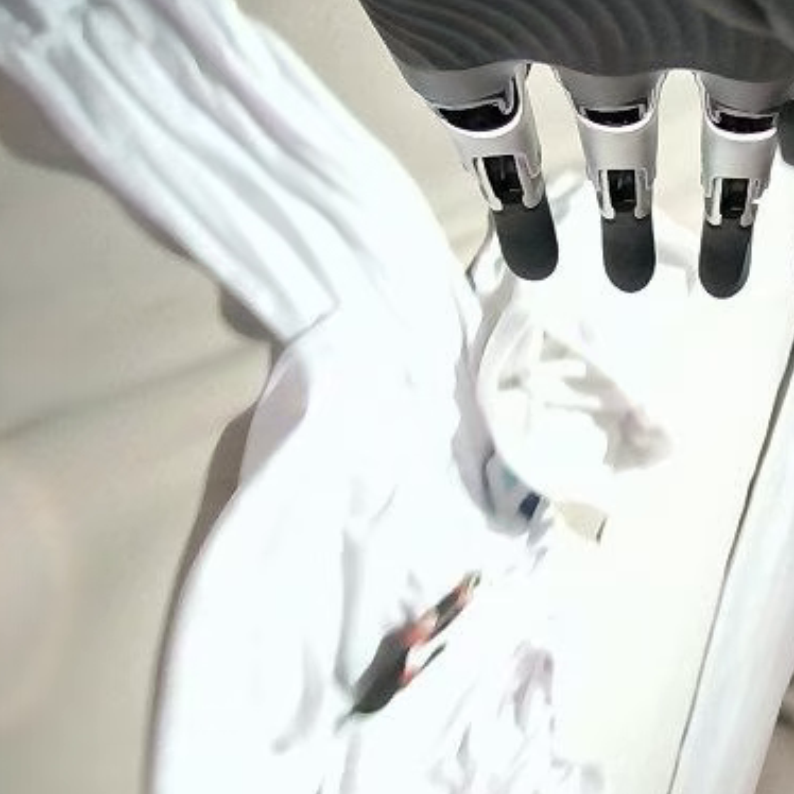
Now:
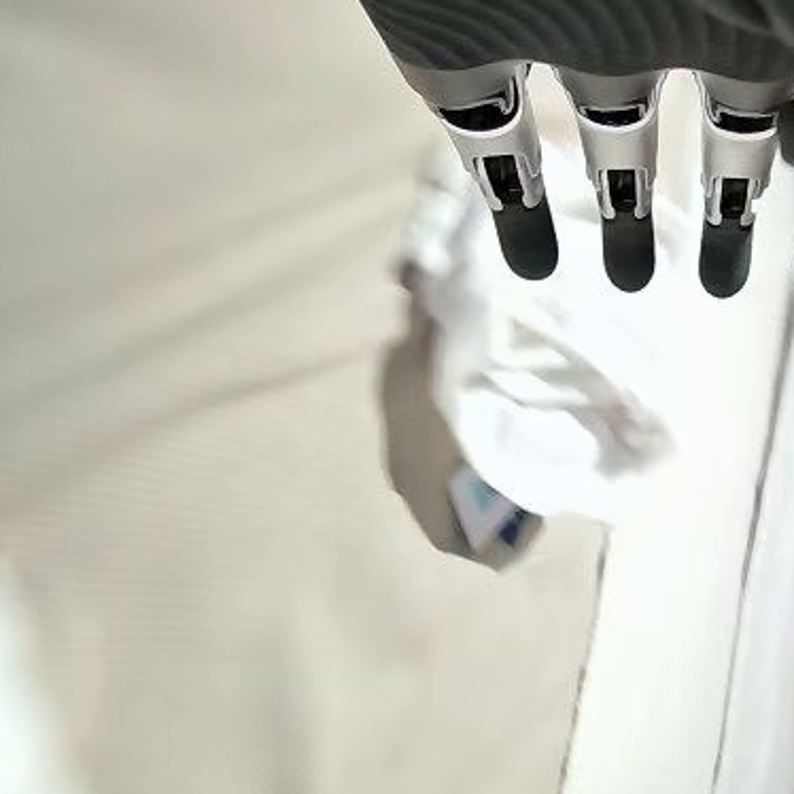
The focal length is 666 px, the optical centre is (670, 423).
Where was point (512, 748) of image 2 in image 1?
[508, 693]
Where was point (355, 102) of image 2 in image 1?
[436, 149]
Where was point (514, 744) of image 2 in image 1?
[510, 689]
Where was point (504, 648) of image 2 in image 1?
[509, 607]
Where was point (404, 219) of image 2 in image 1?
[465, 246]
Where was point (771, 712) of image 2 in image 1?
[740, 690]
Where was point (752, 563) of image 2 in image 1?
[737, 553]
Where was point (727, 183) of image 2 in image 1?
on the gripper
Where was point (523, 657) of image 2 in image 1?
[524, 616]
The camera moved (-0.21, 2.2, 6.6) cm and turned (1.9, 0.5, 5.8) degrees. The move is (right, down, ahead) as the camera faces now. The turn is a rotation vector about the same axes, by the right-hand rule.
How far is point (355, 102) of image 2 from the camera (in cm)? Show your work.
Match in image 1: (436, 149)
Lens distortion: small
With the camera's turn undone = (436, 149) rotated by (-1.9, -0.5, -5.8) degrees = (407, 199)
Parallax in y = 199 - 102 = 97 px
Pixels from centre = 199 - 423 = -224 px
Depth = (focal length * move down - pixels from centre * move ahead) / parallax = (666 * 2.2 - (-224) * 6.6) / 97 = (1465.2 - (-1478.4)) / 97 = 2943.6 / 97 = 30.3 cm
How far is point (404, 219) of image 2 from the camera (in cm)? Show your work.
Match in image 1: (465, 246)
Lens distortion: small
With the camera's turn undone = (465, 246) rotated by (-1.9, -0.5, -5.8) degrees = (445, 291)
Parallax in y = 291 - 219 = 72 px
Pixels from centre = 291 - 423 = -132 px
Depth = (focal length * move down - pixels from centre * move ahead) / parallax = (666 * 2.2 - (-132) * 6.6) / 72 = (1465.2 - (-871.2)) / 72 = 2336.4 / 72 = 32.5 cm
